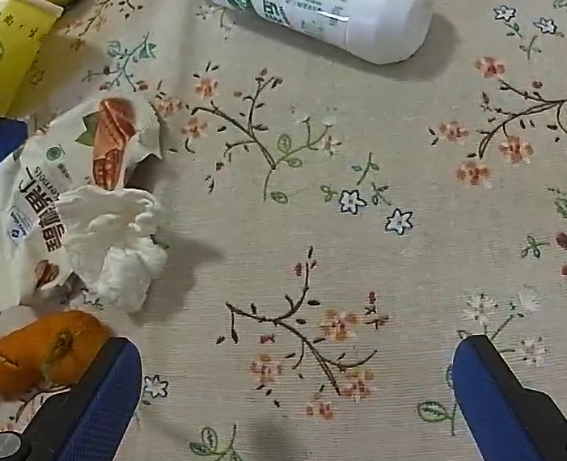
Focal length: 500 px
The orange peel at (45, 357) appears at a camera distance of 17 cm.
Point (403, 316) appears at a camera distance of 15 cm.
Point (478, 352) appears at a camera distance of 10 cm.
Point (31, 107) appears at a camera distance of 24 cm.
Point (516, 336) appears at a camera distance of 14 cm.
Point (538, 141) appears at a camera distance of 16 cm.
